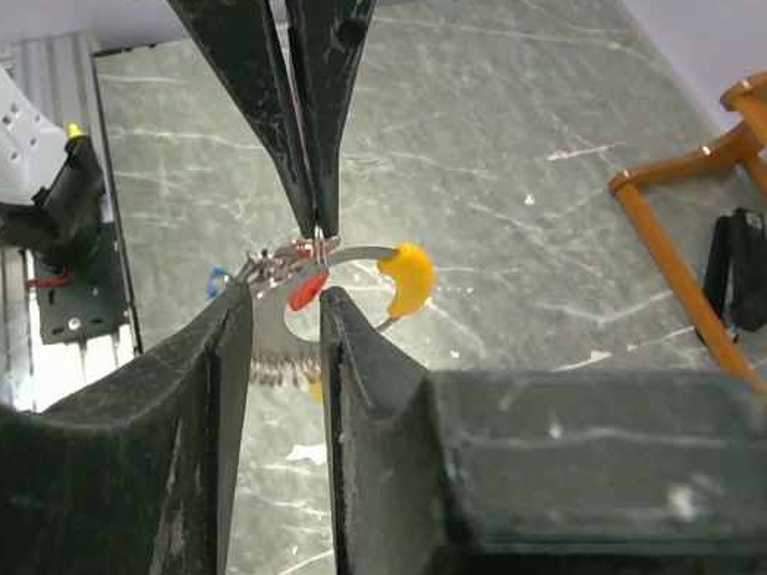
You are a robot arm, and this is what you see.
Q1. How far forward of the tool tip is the yellow-tagged key at <409, 266>, along the tool axis? Roughly is fine.
A1. 0.05 m

Q2. How far must I translate sideways so my jaws align with the yellow-tagged key at <409, 266>? Roughly is fine.
A2. Right: 0.04 m

